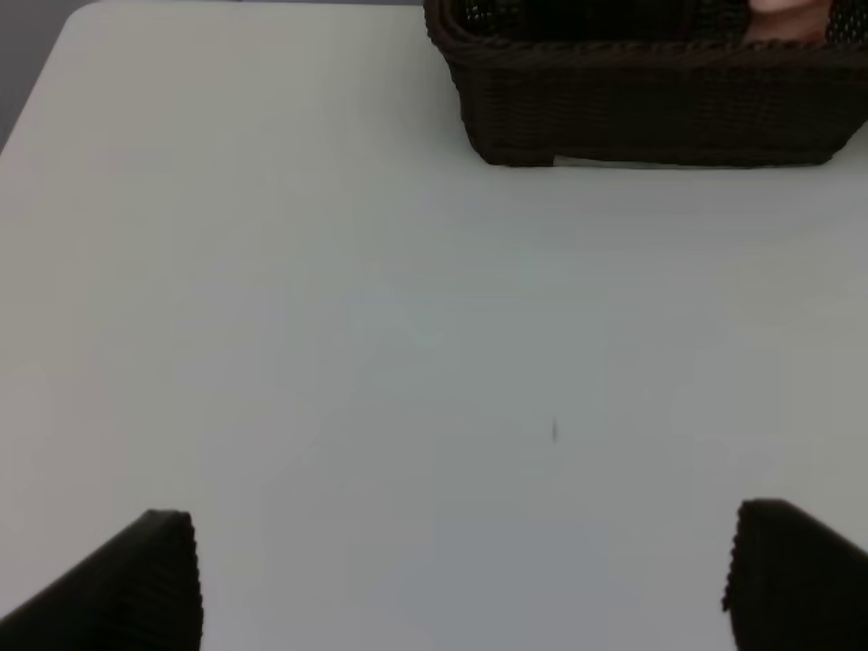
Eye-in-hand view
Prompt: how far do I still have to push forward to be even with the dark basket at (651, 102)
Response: Approximately 0.382 m

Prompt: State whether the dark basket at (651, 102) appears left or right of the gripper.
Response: Right

